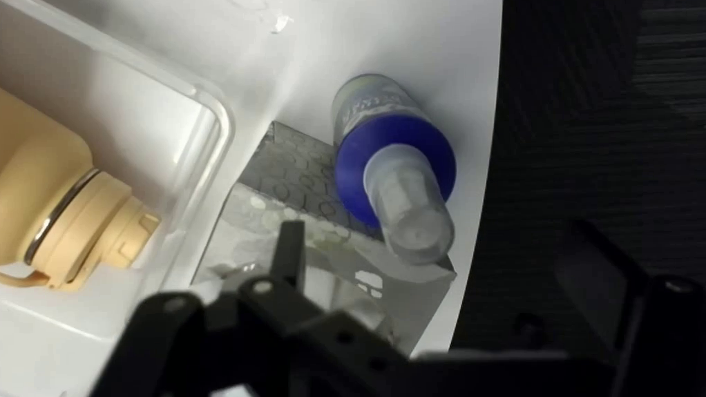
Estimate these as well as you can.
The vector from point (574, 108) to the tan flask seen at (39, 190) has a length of 1067 mm.
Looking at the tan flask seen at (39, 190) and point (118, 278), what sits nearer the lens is the tan flask seen at (39, 190).
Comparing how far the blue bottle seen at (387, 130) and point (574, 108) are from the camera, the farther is point (574, 108).
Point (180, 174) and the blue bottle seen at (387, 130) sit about 183 mm from each other.
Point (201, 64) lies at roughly 324 mm from the camera.
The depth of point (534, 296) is 1249 mm.
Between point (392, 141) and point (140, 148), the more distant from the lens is point (140, 148).
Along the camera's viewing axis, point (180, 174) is 349 mm out.
